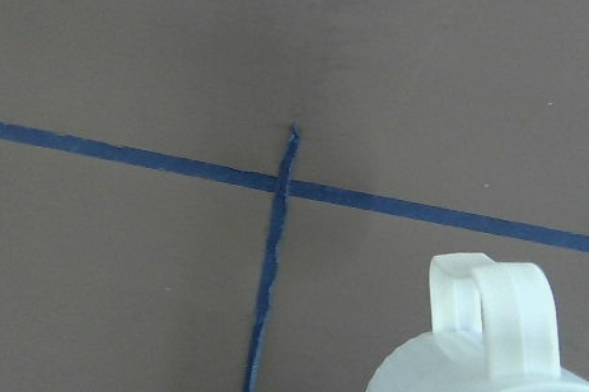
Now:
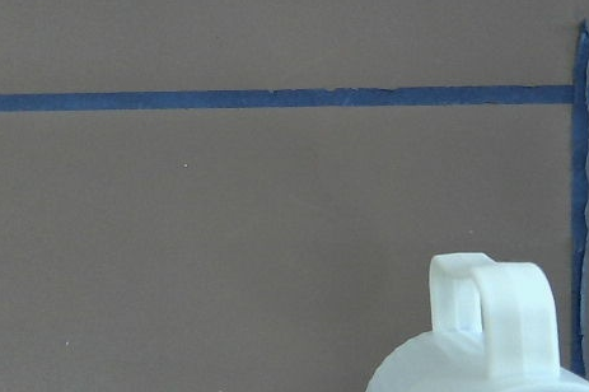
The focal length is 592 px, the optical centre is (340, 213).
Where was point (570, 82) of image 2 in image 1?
[275, 173]
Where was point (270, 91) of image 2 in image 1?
[4, 126]
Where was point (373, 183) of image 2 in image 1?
[86, 229]
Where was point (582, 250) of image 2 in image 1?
[261, 322]
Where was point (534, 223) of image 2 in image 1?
[224, 291]
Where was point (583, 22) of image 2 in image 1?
[293, 124]
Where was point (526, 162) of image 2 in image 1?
[225, 236]
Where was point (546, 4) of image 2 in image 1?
[265, 101]
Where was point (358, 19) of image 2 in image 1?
[96, 78]
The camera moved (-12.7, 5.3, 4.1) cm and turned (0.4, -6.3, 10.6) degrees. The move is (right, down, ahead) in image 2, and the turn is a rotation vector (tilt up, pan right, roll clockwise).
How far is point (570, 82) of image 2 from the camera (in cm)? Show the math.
In image 1: (275, 173)
Lens distortion: small
Without the rotation = (275, 173) rotated by (-0.4, 6.3, -10.6) degrees = (334, 184)
Parallax in x = 334 - 570 = -236 px
Pixels from centre = 334 - 340 = -6 px
Depth = (focal length * move right - pixels from centre * move ahead) / parallax = (592 * (-12.7) - (-6) * 4.1) / (-236) = (-7518.4 - (-24.6)) / (-236) = -7493.8 / (-236) = 31.8 cm
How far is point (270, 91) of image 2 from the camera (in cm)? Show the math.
In image 1: (4, 126)
Lens distortion: small
Without the rotation = (4, 126) rotated by (-0.4, 6.3, -10.6) degrees = (76, 189)
Parallax in x = 76 - 270 = -194 px
Pixels from centre = 76 - 340 = -264 px
Depth = (focal length * move right - pixels from centre * move ahead) / parallax = (592 * (-12.7) - (-264) * 4.1) / (-194) = (-7518.4 - (-1082.4)) / (-194) = -6436 / (-194) = 33.2 cm
